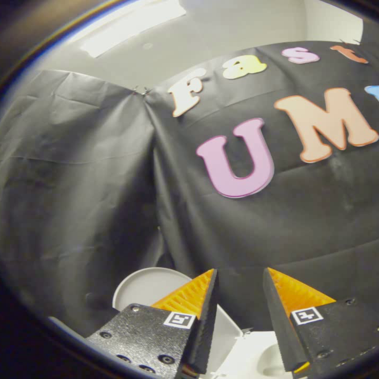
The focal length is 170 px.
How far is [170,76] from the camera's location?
1097 millimetres

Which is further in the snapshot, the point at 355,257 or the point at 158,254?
the point at 158,254

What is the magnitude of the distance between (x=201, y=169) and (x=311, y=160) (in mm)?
471

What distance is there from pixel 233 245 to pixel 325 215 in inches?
14.62

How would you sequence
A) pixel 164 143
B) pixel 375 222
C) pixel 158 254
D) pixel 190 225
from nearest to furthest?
pixel 375 222 < pixel 158 254 < pixel 190 225 < pixel 164 143

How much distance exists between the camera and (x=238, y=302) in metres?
0.568

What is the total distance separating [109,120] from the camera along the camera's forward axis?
0.888 m

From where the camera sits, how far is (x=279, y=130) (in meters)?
0.543

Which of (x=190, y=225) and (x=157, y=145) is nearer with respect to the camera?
(x=190, y=225)

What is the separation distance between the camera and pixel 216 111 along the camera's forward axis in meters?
0.733

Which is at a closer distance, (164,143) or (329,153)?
(329,153)

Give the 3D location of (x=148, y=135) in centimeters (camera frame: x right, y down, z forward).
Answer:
(-25.6, -34.5, 92.4)

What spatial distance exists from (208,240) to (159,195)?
0.321 m

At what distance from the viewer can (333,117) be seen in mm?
407

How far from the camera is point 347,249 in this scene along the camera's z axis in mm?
344

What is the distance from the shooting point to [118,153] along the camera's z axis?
2.577ft

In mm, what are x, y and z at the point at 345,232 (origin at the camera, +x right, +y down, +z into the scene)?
(496, 170, 361)

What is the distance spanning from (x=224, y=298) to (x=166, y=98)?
135.7 centimetres

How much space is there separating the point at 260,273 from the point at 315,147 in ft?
1.916

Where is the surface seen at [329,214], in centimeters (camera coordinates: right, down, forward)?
(45.0, 9.7, 41.2)

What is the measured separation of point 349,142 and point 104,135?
1150 millimetres

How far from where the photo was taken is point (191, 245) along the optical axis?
691 millimetres

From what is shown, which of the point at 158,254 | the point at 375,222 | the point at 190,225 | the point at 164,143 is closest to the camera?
the point at 375,222
